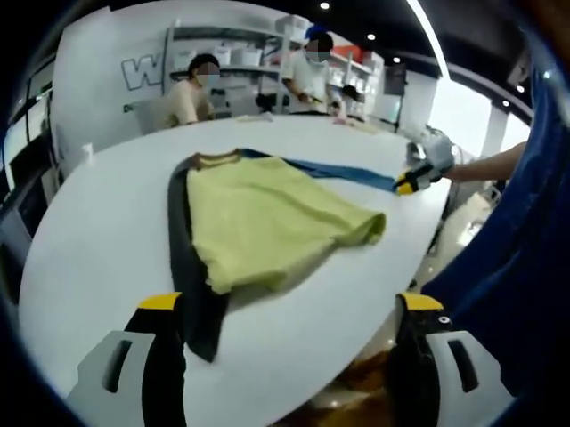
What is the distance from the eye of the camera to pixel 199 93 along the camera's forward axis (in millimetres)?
1085

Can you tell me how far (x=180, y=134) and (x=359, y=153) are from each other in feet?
2.62

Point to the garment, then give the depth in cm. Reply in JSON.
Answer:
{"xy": [267, 222], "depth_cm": 29.0}

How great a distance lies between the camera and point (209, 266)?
18.4 cm

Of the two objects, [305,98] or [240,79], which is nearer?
[305,98]

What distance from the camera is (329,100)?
1488 mm

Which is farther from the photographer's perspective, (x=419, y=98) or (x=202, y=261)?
(x=419, y=98)

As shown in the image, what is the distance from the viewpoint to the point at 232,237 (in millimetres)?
254

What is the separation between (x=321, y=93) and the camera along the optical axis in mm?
1379

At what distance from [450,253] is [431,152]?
6.224 ft

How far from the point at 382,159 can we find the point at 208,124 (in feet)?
2.93

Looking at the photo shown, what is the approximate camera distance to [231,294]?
7.63 inches

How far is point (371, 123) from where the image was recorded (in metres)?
1.87

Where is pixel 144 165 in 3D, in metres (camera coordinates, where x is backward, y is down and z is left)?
(-0.447, -0.152, 0.448)

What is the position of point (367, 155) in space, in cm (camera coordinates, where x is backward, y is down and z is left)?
(-69.3, -23.6, -31.4)

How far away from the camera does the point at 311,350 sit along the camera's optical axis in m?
0.15

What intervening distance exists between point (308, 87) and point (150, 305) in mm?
1682
